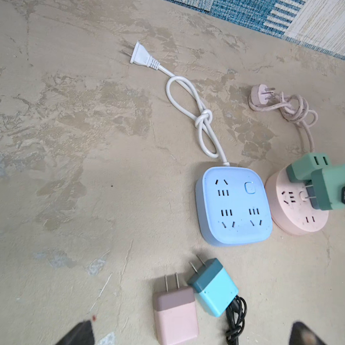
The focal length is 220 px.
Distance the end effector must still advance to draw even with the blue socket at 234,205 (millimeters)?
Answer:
Approx. 185 mm.
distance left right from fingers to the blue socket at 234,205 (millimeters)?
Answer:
Approximately 58 mm to the right.
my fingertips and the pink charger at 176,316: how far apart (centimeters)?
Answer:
It measures 15.2 cm.
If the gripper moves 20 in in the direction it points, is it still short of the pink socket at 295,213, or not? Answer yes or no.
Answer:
no
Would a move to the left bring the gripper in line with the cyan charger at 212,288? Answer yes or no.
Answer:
no
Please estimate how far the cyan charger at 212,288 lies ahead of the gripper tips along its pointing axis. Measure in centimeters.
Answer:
Approx. 11.0 cm.
